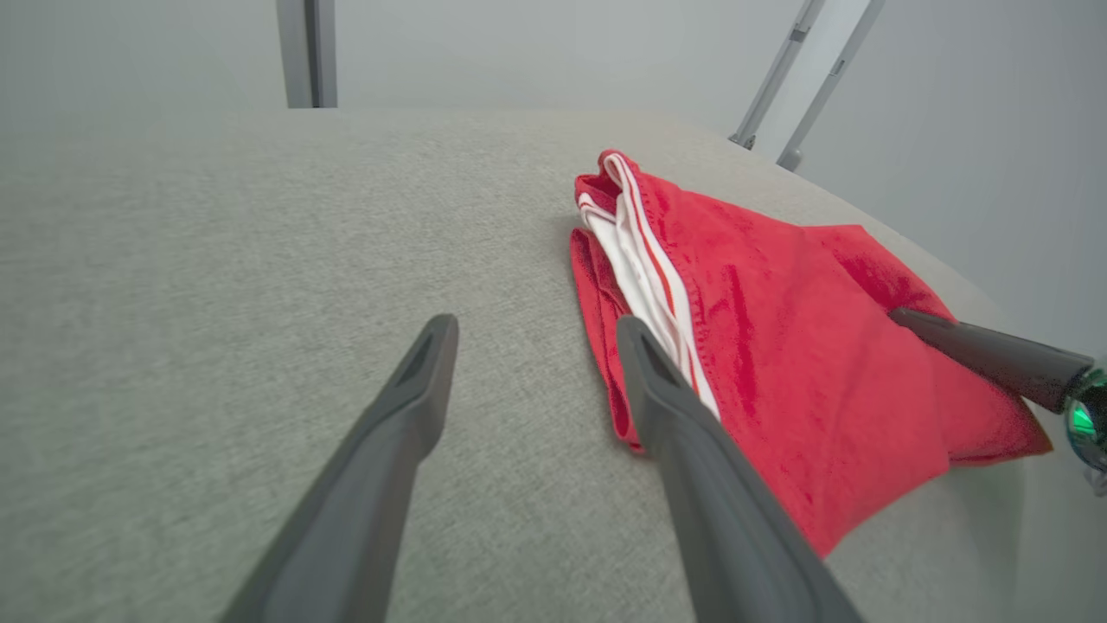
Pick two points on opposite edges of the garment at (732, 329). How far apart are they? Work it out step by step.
Physical size ≈ 21.0 cm
Opposite edges: (571, 237), (968, 464)
Apparent size = √((968 - 571)² + (464 - 237)²) = 457 px
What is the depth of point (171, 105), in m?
0.478
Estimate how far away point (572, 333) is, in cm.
17.6
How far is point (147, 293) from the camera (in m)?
0.141
